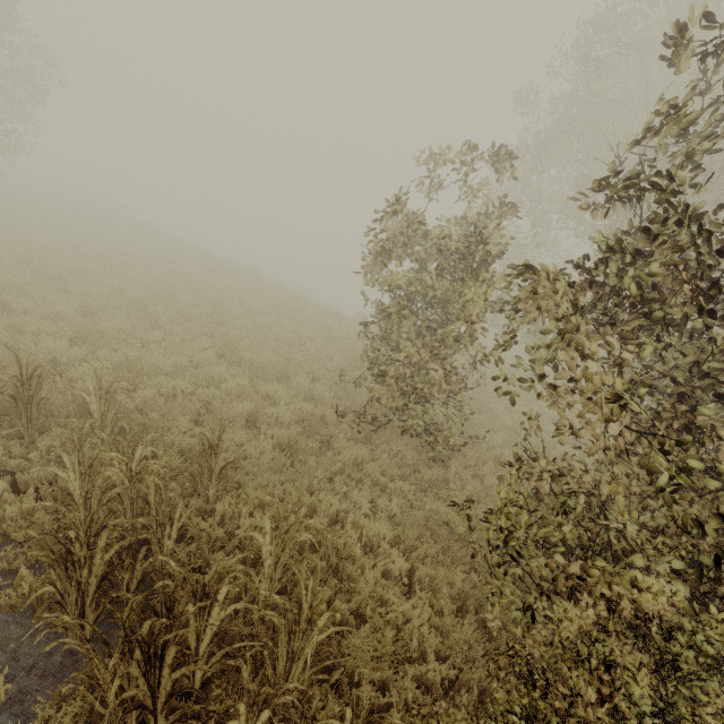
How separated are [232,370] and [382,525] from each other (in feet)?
18.5

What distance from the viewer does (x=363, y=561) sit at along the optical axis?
5.12 m

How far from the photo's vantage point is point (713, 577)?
8.83 ft

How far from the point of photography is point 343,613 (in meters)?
4.53

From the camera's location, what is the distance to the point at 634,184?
8.59 feet

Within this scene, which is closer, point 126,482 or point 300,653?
point 300,653

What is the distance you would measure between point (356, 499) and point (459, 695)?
110 inches

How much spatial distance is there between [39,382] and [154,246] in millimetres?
16737

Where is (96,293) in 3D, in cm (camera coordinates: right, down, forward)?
(-855, -221, 1166)

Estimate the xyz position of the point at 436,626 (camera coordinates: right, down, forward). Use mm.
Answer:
(953, 3398, 4656)

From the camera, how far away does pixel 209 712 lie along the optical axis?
11.5ft

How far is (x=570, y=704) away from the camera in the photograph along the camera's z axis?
6.16 feet

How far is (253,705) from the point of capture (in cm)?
285

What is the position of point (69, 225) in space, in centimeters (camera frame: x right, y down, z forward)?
(-1532, -714, 1897)

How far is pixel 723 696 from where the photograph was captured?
2.15 meters

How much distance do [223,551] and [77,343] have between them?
6632 millimetres

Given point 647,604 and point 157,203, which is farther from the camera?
point 157,203

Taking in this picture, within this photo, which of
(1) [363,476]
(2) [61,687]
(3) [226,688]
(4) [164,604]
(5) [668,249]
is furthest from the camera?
(1) [363,476]

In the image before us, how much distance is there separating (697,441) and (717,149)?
7.65 ft

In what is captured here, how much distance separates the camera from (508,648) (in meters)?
2.56

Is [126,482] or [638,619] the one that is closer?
[638,619]

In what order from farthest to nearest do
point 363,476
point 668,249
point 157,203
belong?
point 157,203, point 363,476, point 668,249
